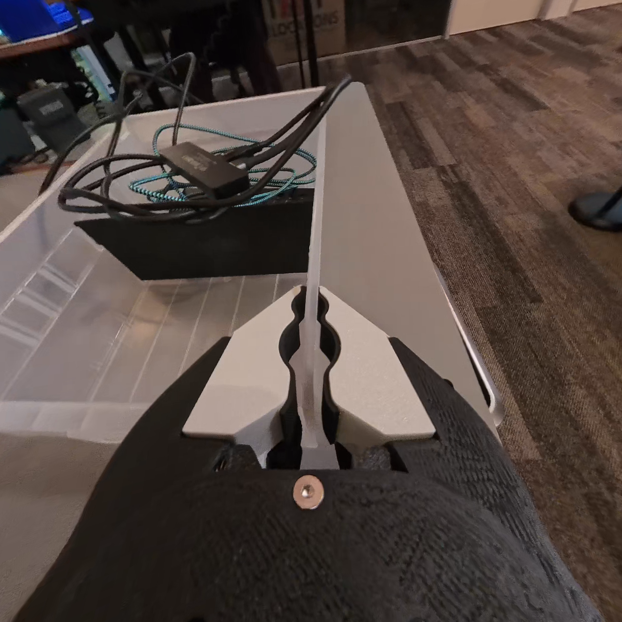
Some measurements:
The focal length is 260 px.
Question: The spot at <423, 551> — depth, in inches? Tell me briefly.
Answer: From the viewpoint of this photo, the spot at <423, 551> is 1.7 inches away.

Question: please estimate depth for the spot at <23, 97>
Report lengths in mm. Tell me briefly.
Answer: From where the picture was taken, the spot at <23, 97> is about 439 millimetres away.

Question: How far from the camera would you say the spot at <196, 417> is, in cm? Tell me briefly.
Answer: The depth of the spot at <196, 417> is 6.8 centimetres.

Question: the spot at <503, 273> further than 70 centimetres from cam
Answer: Yes

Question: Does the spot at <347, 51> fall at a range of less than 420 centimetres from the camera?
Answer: Yes

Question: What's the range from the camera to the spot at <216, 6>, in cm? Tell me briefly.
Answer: The depth of the spot at <216, 6> is 118.2 centimetres.

